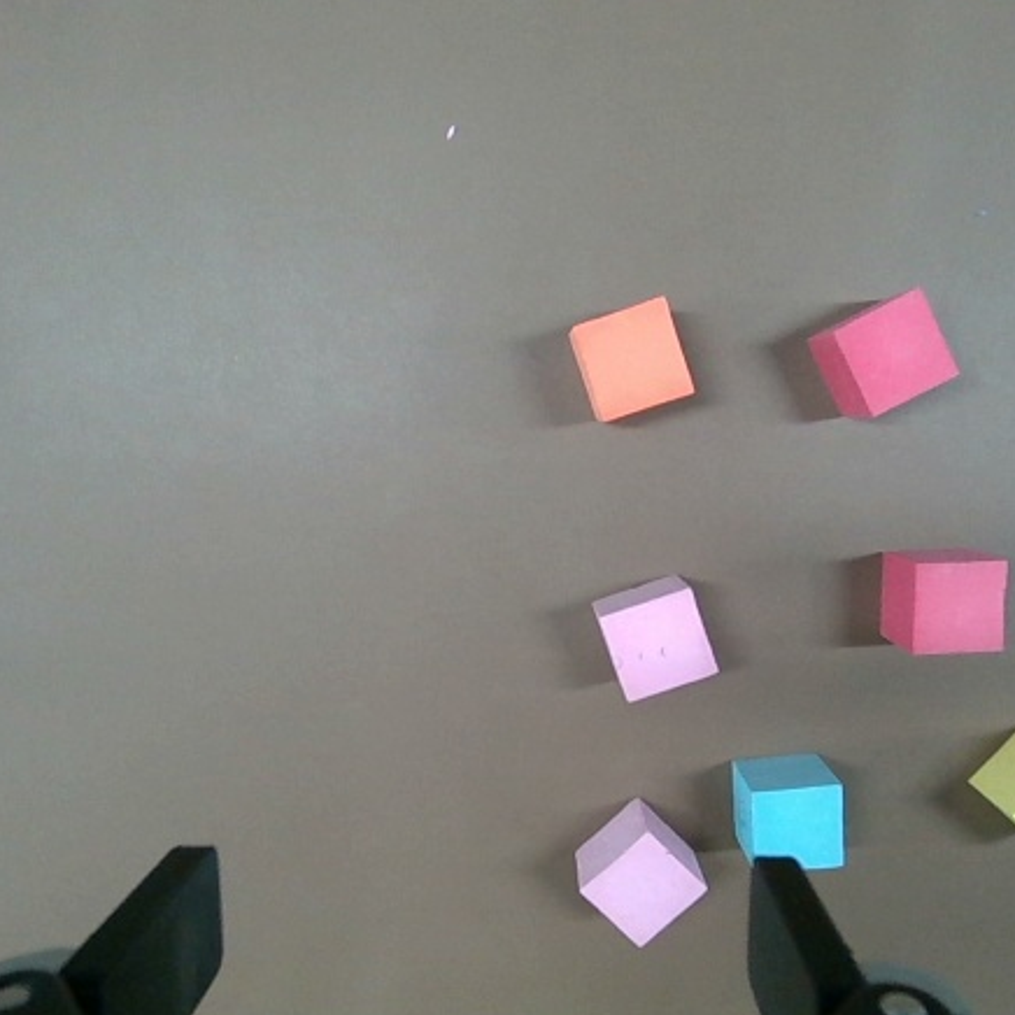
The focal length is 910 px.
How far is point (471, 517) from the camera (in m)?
0.629
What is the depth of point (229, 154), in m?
0.593
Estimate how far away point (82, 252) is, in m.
0.601
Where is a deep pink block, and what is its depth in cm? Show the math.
Pixel: (946, 592)
Opposite edges: (883, 601), (1004, 601)
Size in pixels = 1004 - 883 = 121 px
Real size ≈ 7.5 cm
Depth = focal length × real size / size in pixels = 910 × 7.5 / 121 = 56.4 cm
